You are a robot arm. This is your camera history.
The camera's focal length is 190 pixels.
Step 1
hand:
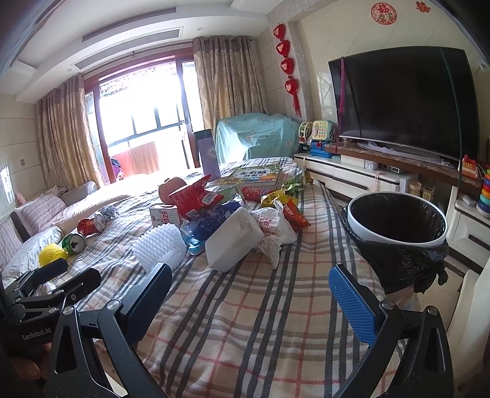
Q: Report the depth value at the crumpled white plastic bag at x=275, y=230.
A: 9.2 inches
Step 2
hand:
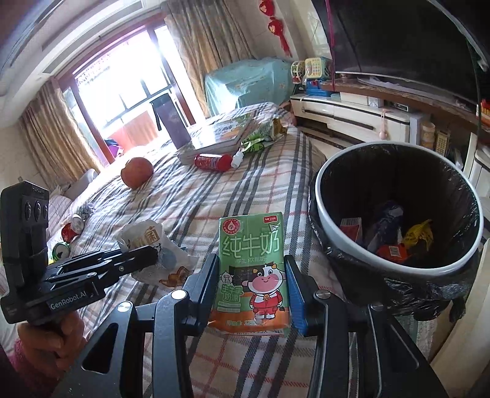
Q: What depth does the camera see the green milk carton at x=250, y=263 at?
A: 4.6 inches
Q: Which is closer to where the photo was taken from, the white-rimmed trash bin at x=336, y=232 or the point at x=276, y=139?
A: the white-rimmed trash bin at x=336, y=232
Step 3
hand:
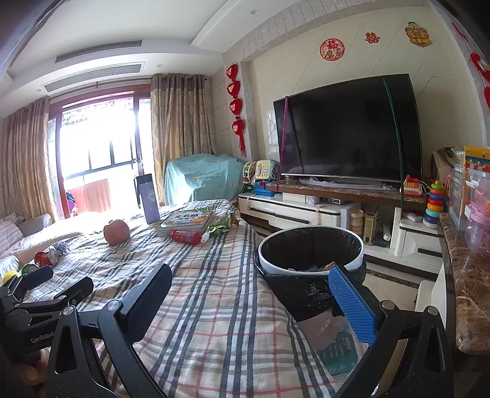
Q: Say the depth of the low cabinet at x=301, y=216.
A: 54.8 inches
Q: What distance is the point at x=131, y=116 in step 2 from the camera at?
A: 116.8 inches
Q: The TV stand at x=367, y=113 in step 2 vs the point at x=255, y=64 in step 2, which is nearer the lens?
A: the TV stand at x=367, y=113 in step 2
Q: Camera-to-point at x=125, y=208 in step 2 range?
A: 14.8 inches
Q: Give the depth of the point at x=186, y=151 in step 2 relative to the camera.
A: 16.6 inches
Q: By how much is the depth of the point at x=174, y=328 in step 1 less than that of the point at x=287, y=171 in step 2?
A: 3.5 inches
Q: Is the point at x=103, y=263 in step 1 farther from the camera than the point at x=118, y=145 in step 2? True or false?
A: false
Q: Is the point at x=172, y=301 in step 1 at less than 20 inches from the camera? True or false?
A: true
